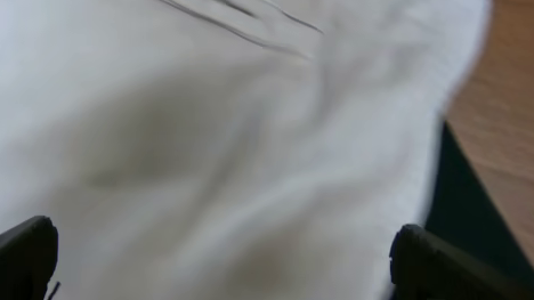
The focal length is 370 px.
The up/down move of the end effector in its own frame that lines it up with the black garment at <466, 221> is 0.092 m down.
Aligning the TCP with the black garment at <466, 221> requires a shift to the right.
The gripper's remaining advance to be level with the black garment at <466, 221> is 0.103 m.
